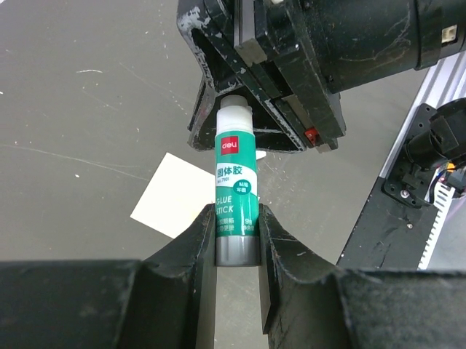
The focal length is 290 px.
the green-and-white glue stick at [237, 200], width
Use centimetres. 1.9
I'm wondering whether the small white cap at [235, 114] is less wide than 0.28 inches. no
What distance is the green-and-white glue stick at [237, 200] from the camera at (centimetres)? 12.6
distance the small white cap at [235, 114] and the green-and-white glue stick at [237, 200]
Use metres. 0.044
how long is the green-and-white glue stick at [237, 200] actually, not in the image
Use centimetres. 8.1
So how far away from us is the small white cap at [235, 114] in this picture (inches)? 5.5
